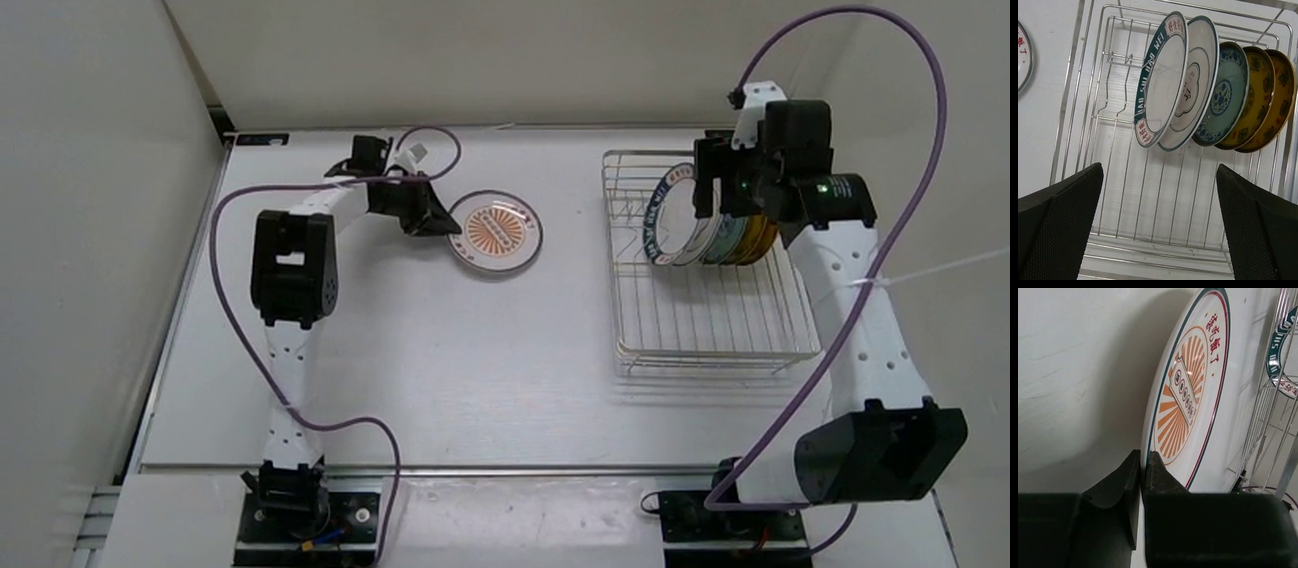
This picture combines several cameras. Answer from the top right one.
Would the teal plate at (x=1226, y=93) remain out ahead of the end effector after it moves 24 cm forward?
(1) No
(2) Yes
1
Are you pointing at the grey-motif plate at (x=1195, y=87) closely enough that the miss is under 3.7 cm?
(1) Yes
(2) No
2
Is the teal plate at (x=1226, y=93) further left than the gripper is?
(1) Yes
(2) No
2
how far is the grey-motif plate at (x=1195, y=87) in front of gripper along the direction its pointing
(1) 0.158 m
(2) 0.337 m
1
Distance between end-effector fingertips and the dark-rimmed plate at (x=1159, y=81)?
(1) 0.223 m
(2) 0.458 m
1
